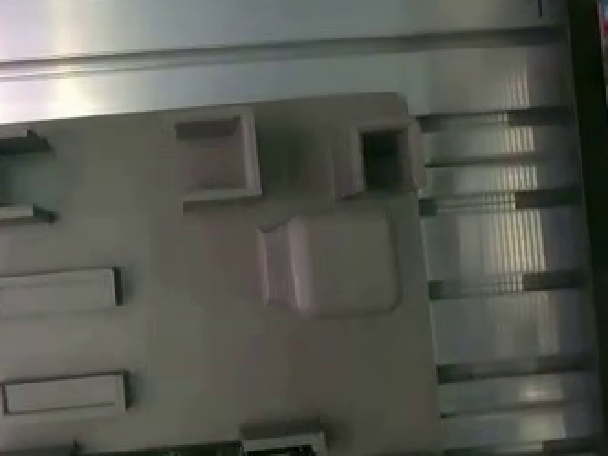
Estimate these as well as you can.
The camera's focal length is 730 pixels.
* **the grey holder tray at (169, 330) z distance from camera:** 13 inches
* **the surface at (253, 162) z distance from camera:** 12 inches
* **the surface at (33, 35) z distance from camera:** 13 inches
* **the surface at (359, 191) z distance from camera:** 12 inches
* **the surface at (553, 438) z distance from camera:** 14 inches
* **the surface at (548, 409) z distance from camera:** 14 inches
